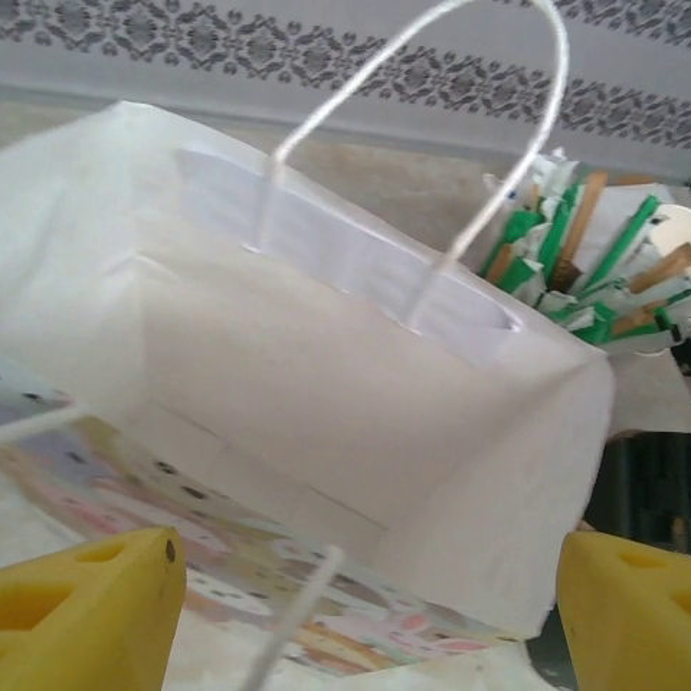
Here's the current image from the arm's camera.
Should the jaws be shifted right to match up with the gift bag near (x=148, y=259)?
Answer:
no
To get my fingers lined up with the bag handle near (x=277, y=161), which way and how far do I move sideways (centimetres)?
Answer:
3.6 left
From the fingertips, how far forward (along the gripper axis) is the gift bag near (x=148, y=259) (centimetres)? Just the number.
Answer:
20.8
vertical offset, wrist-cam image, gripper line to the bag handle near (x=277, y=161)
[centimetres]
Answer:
4.2 up
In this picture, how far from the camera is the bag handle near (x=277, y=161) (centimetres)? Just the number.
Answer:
21.5
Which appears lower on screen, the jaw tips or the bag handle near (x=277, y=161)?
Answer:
the jaw tips
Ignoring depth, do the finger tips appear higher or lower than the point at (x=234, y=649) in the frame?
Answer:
higher
